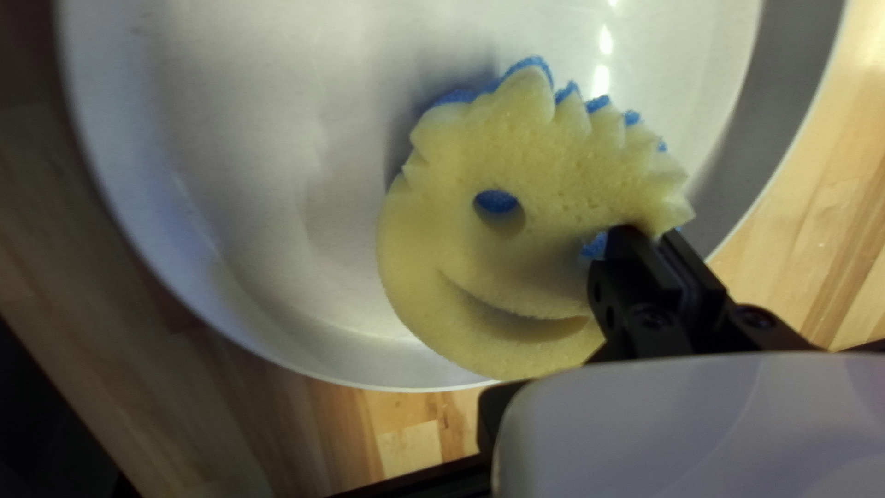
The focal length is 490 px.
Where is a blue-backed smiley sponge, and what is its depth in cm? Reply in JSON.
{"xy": [554, 165], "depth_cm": 13.8}
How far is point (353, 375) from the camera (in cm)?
21.1
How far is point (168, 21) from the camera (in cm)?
14.0
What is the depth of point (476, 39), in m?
0.166
